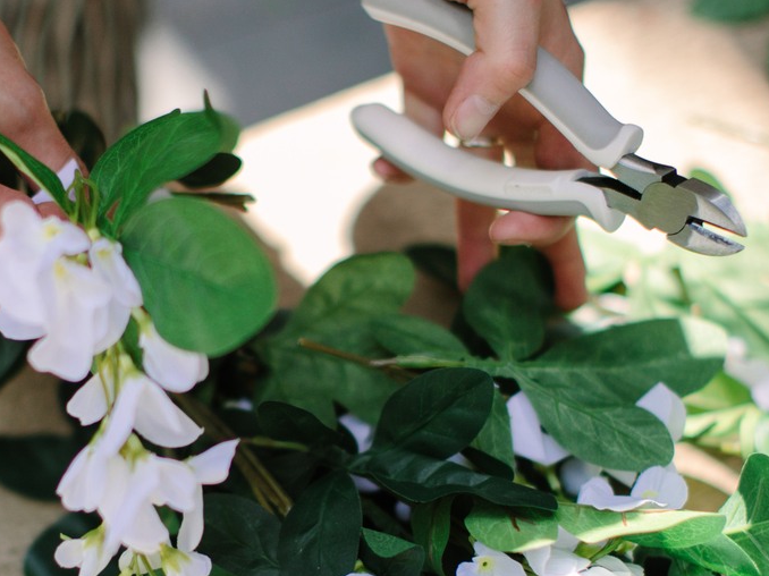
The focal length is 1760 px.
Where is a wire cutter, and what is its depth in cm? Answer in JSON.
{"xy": [571, 116], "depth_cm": 53.2}
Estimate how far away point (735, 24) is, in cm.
75.7
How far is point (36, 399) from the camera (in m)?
0.64
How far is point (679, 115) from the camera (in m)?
0.72
